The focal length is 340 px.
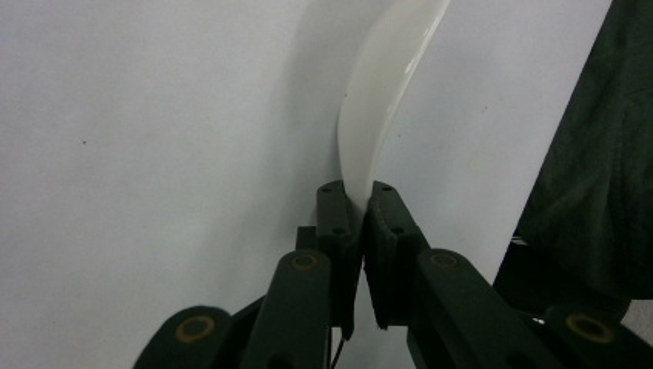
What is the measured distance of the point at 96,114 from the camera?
3.71 inches

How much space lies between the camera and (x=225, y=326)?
0.05 m

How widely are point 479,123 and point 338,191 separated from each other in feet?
0.22

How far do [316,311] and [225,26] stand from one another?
0.285 feet

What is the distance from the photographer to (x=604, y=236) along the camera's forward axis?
0.22m

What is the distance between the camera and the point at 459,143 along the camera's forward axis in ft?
0.41

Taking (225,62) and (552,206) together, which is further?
(552,206)

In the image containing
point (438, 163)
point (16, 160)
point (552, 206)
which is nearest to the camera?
point (16, 160)

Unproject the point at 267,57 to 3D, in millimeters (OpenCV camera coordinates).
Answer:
(-18, -40, 104)

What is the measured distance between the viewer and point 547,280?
0.847 ft

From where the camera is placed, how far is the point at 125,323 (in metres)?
0.10

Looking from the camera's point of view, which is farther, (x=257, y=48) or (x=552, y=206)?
(x=552, y=206)

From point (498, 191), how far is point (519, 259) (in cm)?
16.4

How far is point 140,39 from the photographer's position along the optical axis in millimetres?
95

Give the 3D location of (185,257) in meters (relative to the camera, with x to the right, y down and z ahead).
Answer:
(-0.044, 0.023, 0.105)

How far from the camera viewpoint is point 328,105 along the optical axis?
4.35 inches

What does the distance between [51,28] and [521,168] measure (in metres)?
0.16
